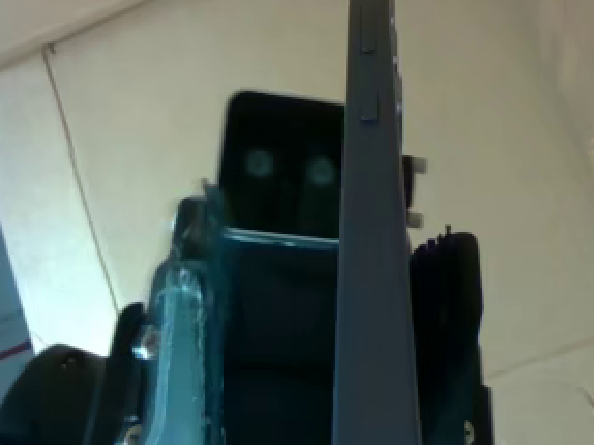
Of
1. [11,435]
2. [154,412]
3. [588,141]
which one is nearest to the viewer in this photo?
[154,412]

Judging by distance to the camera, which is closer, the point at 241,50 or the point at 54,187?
the point at 241,50

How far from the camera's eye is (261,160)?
19.8cm

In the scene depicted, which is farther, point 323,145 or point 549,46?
point 549,46

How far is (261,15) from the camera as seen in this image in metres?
0.946

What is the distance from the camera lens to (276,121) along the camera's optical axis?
0.201 meters

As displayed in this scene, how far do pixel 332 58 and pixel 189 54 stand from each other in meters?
0.202

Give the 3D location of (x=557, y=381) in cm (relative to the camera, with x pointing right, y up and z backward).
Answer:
(33.5, -20.5, -81.5)

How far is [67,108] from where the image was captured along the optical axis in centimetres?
102.4

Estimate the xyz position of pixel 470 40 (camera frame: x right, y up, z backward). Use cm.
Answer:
(22.8, 23.8, -86.7)

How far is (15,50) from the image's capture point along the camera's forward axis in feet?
3.276

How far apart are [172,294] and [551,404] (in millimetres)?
778

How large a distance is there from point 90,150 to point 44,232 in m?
0.139

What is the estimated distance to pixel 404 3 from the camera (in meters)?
0.892

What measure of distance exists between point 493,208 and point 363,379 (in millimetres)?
819

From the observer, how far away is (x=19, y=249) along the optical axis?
1.045 meters

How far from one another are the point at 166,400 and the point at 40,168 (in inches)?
37.38

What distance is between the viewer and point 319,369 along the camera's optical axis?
166 mm

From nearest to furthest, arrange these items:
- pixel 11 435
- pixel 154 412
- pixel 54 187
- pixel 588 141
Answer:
pixel 154 412, pixel 11 435, pixel 588 141, pixel 54 187

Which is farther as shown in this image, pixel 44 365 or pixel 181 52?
pixel 181 52

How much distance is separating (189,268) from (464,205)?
29.45 inches

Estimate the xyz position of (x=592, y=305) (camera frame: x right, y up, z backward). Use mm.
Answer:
(379, -105, -810)

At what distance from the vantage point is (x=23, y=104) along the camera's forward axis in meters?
1.044
